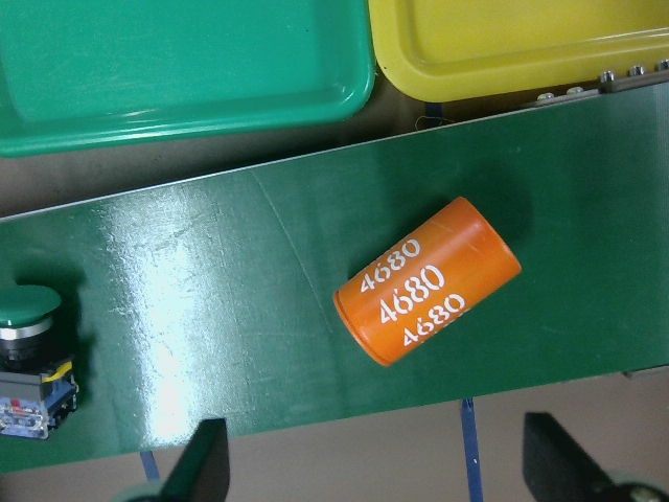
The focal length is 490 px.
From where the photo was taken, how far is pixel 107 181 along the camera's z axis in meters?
0.319

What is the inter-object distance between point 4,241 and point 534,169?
27.8cm

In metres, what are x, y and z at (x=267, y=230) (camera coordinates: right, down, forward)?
(-0.037, -0.011, 0.255)

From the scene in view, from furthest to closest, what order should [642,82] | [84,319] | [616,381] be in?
[616,381] → [84,319] → [642,82]

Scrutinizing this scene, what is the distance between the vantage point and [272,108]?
0.941 feet

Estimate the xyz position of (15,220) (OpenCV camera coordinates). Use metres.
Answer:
(-0.169, -0.016, 0.255)

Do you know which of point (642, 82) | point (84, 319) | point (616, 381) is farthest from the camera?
point (616, 381)

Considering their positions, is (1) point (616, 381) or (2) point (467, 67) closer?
(2) point (467, 67)

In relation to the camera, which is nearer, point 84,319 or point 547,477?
point 547,477

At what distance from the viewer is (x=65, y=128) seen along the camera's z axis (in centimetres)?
29.5

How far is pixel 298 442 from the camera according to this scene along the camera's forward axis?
1.190 ft

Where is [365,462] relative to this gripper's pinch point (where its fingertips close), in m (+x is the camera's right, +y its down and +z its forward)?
(0.010, 0.102, 0.206)

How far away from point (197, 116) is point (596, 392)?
330 mm

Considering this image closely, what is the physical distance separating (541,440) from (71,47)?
327 mm

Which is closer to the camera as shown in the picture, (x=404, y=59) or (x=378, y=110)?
(x=404, y=59)

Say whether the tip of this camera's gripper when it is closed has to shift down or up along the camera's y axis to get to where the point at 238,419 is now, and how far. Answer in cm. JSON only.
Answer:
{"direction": "down", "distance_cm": 3.9}

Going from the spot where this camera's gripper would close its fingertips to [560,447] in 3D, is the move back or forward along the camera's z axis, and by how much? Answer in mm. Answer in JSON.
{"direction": "back", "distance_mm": 38}

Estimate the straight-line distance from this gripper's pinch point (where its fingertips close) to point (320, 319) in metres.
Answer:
0.109

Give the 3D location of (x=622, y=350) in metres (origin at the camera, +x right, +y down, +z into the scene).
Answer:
(0.155, 0.054, 0.264)

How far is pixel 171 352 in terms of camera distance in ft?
0.890

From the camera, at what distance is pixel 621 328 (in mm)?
261

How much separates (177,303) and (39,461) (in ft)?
0.435

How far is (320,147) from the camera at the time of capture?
12.28 inches

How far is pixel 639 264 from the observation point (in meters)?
0.253

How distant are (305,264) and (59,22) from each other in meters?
0.215

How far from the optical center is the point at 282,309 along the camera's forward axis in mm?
265

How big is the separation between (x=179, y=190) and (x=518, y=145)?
17.4cm
